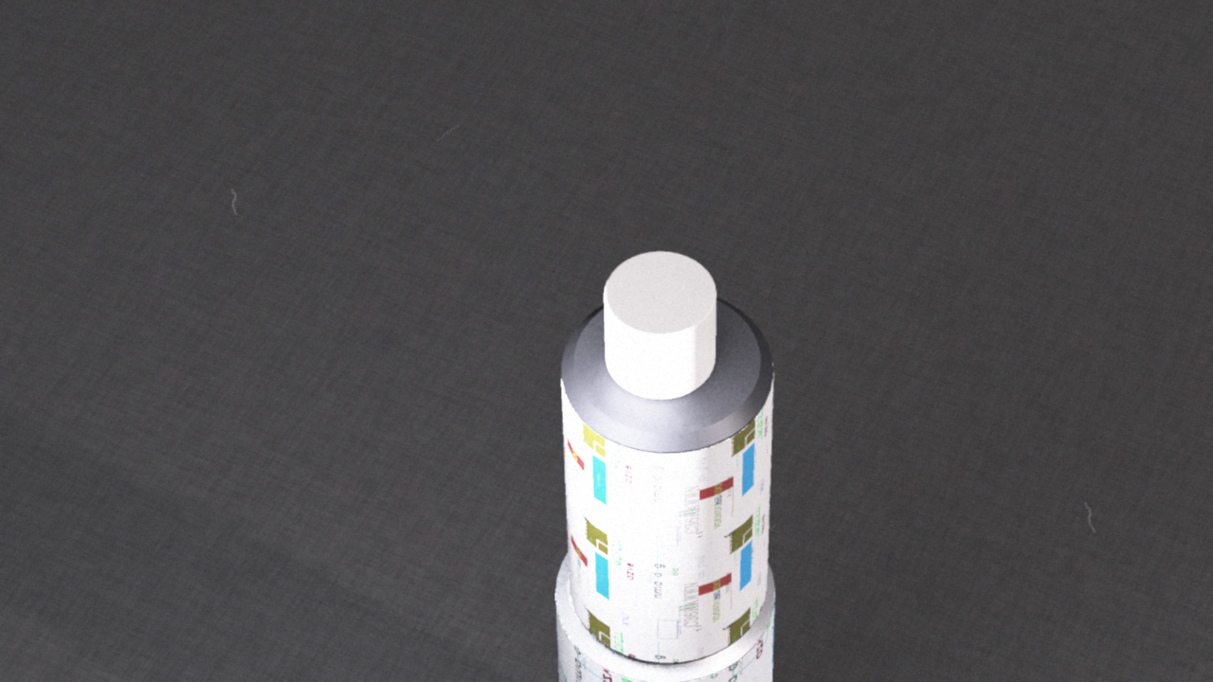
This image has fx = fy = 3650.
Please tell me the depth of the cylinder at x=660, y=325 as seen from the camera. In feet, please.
3.6 ft.
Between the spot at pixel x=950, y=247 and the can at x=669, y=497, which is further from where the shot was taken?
The spot at pixel x=950, y=247.
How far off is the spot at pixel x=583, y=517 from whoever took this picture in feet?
3.8 ft.
